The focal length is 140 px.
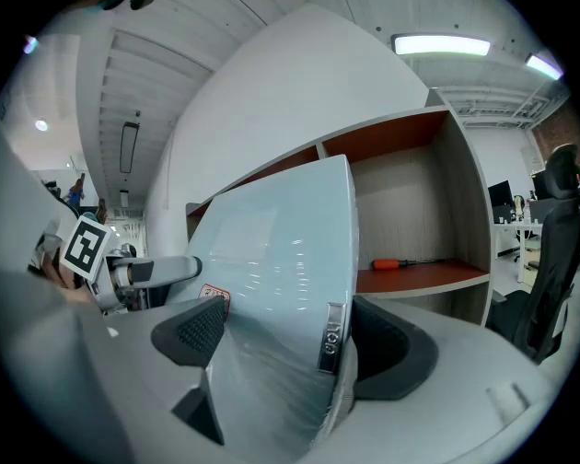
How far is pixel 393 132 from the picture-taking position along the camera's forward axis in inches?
7.29

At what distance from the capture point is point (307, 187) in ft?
0.381

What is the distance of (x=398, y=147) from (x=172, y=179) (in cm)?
161.1

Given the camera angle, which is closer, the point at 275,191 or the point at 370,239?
the point at 275,191

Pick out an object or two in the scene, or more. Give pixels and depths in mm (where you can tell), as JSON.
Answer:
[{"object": "folder", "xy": [279, 255]}, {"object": "orange screwdriver", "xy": [399, 264], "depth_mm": 257}]

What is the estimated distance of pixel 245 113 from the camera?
1.640 feet

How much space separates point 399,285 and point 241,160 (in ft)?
2.046

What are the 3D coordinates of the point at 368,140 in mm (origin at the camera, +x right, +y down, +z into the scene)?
(149, -174, 216)

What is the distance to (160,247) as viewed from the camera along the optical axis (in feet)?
4.639

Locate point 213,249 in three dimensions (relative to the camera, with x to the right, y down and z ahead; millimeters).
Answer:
(-80, 18, 134)

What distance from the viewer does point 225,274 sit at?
4.51 inches

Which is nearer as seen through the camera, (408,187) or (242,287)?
(242,287)

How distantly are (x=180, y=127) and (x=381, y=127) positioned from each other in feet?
5.970

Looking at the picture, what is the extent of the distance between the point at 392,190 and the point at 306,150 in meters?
0.214

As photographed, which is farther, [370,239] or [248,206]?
[370,239]

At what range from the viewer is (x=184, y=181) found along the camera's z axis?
33.42 inches

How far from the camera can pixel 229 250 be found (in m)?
0.124

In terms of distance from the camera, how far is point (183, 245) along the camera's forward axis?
87.8cm
